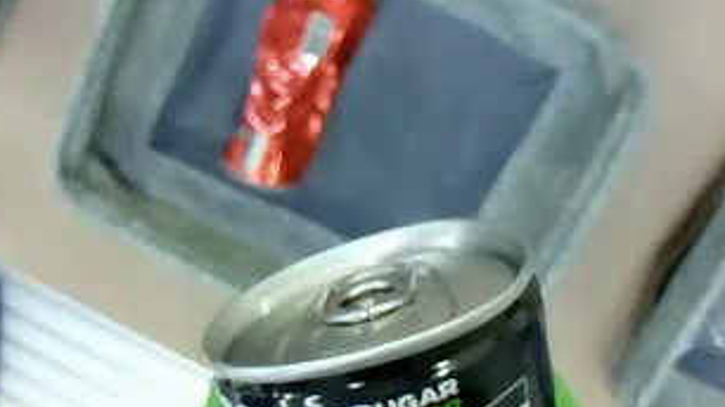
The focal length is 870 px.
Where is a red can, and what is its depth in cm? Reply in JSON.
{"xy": [318, 17], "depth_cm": 46.8}
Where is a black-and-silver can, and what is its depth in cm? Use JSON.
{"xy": [382, 370], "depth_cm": 10.3}
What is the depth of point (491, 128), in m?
0.510
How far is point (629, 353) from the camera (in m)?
0.517
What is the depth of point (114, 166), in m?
0.539
